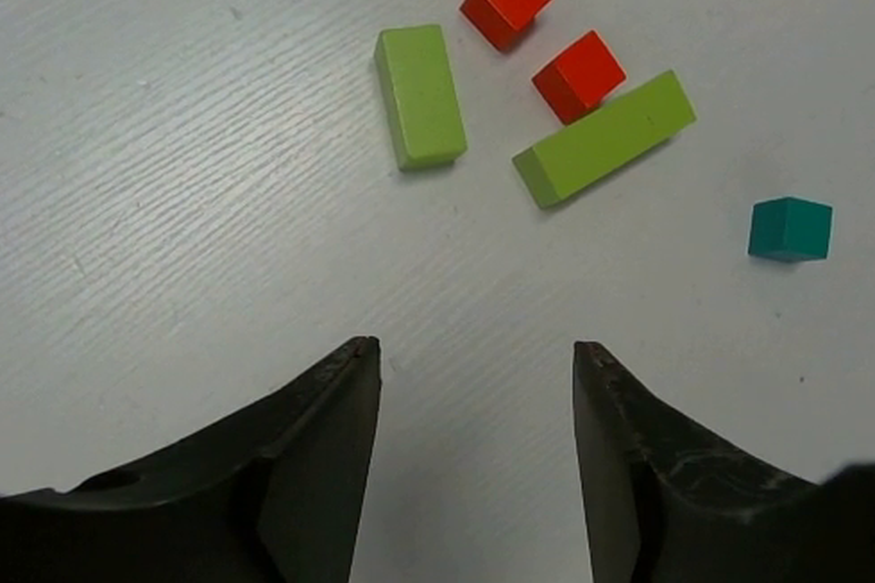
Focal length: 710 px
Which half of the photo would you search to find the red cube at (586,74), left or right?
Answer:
right
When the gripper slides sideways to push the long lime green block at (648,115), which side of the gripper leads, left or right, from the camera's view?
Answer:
right
